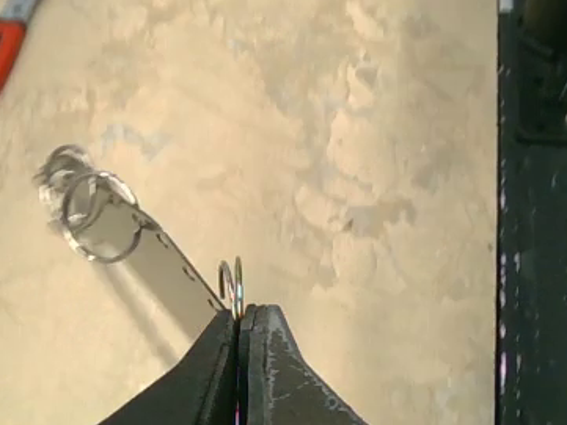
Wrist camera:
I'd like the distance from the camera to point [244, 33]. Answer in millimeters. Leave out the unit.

549

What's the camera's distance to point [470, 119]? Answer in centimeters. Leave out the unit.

47.5

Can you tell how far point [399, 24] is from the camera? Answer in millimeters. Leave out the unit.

533

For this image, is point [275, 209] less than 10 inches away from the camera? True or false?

False.

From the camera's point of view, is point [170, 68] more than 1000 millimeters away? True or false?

False.

